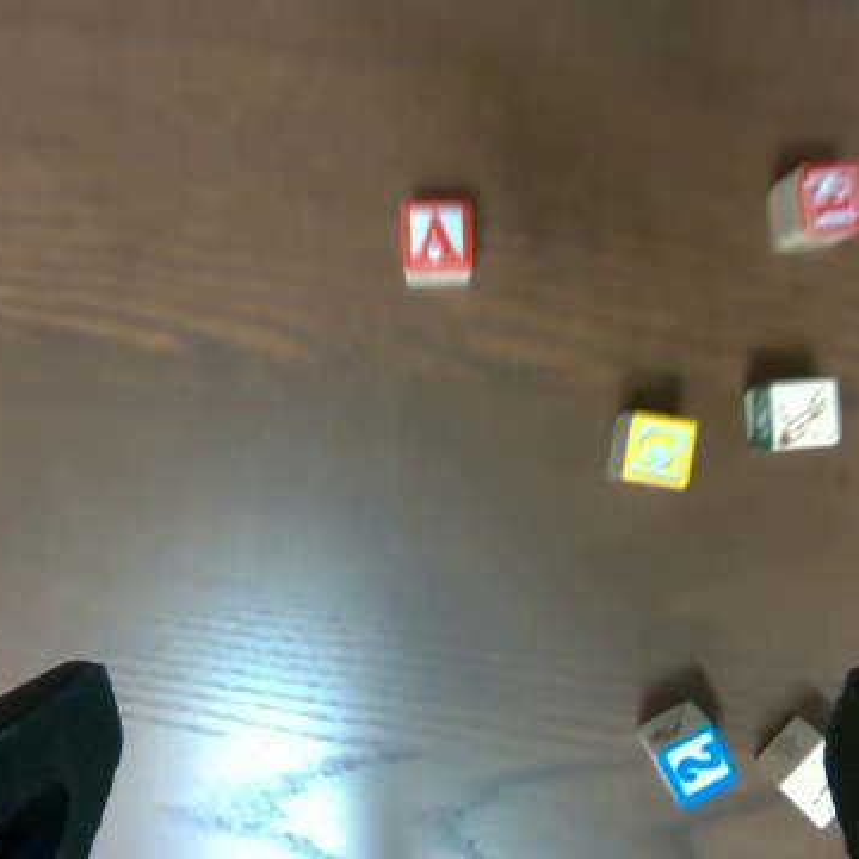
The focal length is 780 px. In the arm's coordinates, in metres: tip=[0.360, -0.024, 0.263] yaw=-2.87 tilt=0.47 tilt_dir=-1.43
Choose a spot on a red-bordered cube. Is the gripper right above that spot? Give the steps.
Red-bordered cube: at (437, 218)
Where the gripper would land: (424, 509)
Offset right in the picture ~ 0.003 m
Offset up in the picture ~ 0.128 m
Picture right, in the arm's axes = (cos(yaw), sin(yaw)) = (cos(-2.87), sin(-2.87)) = (-0.963, -0.268)
Picture up, in the arm's axes = (-sin(yaw), cos(yaw)) = (0.268, -0.963)
Move = offset right * picture right + offset up * picture up = 0.003 * (-0.963, -0.268) + 0.128 * (0.268, -0.963) = (0.031, -0.124) m
Goal = tip + move = (0.360, -0.024) + (0.031, -0.124) = (0.391, -0.148) m
Length of the move = sqrt(0.031**2 + (-0.124)**2) = 0.128 m
Lined up (within 0.02 m)? 0.128 >= 0.02, so no
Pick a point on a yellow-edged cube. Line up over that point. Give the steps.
Yellow-edged cube: at (654, 437)
Where the gripper would land: (424, 509)
Offset right in the picture ~ 0.100 m
Offset up in the picture ~ 0.034 m
Picture right, in the arm's axes = (cos(yaw), sin(yaw)) = (cos(-2.87), sin(-2.87)) = (-0.963, -0.268)
Picture up, in the arm's axes = (-sin(yaw), cos(yaw)) = (0.268, -0.963)
Move = offset right * picture right + offset up * picture up = 0.100 * (-0.963, -0.268) + 0.034 * (0.268, -0.963) = (-0.087, -0.060) m
Goal = tip + move = (0.360, -0.024) + (-0.087, -0.060) = (0.273, -0.084) m
Length of the move = sqrt((-0.087)**2 + (-0.060)**2) = 0.106 m
Already lined up (within 0.02 m)? 0.106 >= 0.02, so no
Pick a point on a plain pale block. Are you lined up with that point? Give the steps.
Plain pale block: at (798, 404)
Where the gripper would land: (424, 509)
Offset right in the picture ~ 0.165 m
Offset up in the picture ~ 0.051 m
Picture right, in the arm's axes = (cos(yaw), sin(yaw)) = (cos(-2.87), sin(-2.87)) = (-0.963, -0.268)
Picture up, in the arm's axes = (-sin(yaw), cos(yaw)) = (0.268, -0.963)
Move = offset right * picture right + offset up * picture up = 0.165 * (-0.963, -0.268) + 0.051 * (0.268, -0.963) = (-0.145, -0.093) m
Goal = tip + move = (0.360, -0.024) + (-0.145, -0.093) = (0.215, -0.117) m
Length of the move = sqrt((-0.145)**2 + (-0.093)**2) = 0.172 m
Lined up (within 0.02 m)? 0.172 >= 0.02, so no
